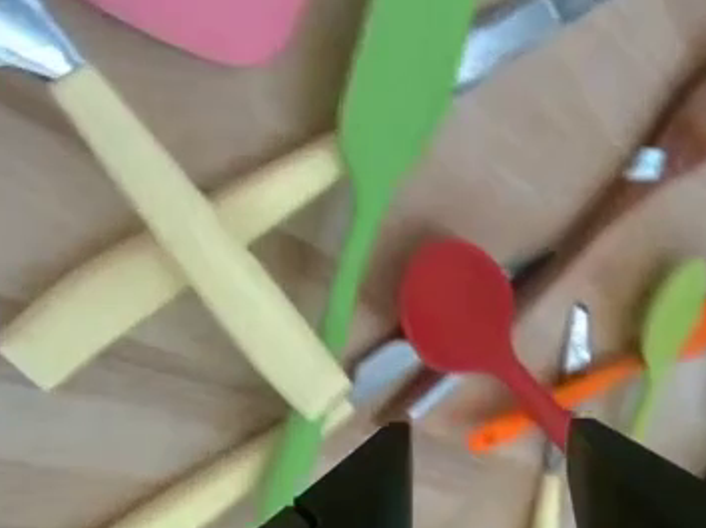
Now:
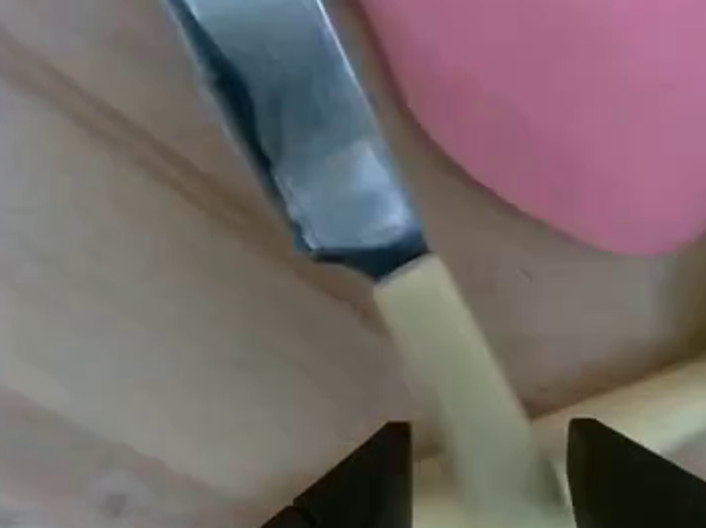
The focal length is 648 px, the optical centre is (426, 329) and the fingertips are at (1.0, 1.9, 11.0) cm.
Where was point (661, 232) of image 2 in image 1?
[252, 45]
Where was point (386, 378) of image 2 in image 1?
[74, 171]
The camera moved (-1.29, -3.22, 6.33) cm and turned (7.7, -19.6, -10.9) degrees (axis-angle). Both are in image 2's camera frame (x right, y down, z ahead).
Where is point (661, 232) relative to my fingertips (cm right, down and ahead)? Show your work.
Same point in image 1: (252, 45)
Lens distortion: small
Without the rotation = (252, 45) rotated by (-7.7, 19.6, 10.9) degrees = (524, 143)
Shift in x = 524 - 661 = -137 px
Pixels from centre = 524 - 426 = 98 px
Depth = (focal length · move right - pixels from centre · move ahead) / shift = (648 · (-1.29) - 98 · 6.33) / (-137) = (-835.92 - 620.34) / (-137) = -1456.26 / (-137) = 10.6 cm
Right of the camera = (x - centre x) · depth / focal length = (661 - 426) · 10.6 / 648 = 3.8 cm
Down from the camera = (y - centre y) · depth / focal length = (232 - 329) · 10.6 / 648 = -1.6 cm
Offset = (right, down, depth) - fingertips = (3.8, -1.6, 10.6) - (1.0, 1.9, 11.0) = (2.8, -3.5, -0.4) cm
Would closing now pinch that exact spot? no
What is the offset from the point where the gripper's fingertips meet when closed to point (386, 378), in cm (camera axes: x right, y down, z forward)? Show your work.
Same point in image 1: (74, 171)
Lens distortion: small
Without the rotation = (74, 171) rotated by (-7.7, 19.6, 10.9) degrees = (351, 237)
Shift in y = 237 - 378 = -141 px
Pixels from centre = 237 - 329 = -92 px
Depth = (focal length · move down - pixels from centre · move ahead) / shift = (648 · (-3.22) - (-92) · 6.33) / (-141) = (-2086.56 - (-582.36)) / (-141) = -1504.2 / (-141) = 10.7 cm
Right of the camera = (x - centre x) · depth / focal length = (386 - 426) · 10.7 / 648 = -0.7 cm
Down from the camera = (y - centre y) · depth / focal length = (378 - 329) · 10.7 / 648 = 0.8 cm
Offset = (right, down, depth) - fingertips = (-0.7, 0.8, 10.7) - (1.0, 1.9, 11.0) = (-1.7, -1.1, -0.3) cm
Would closing now pinch that exact spot? maybe
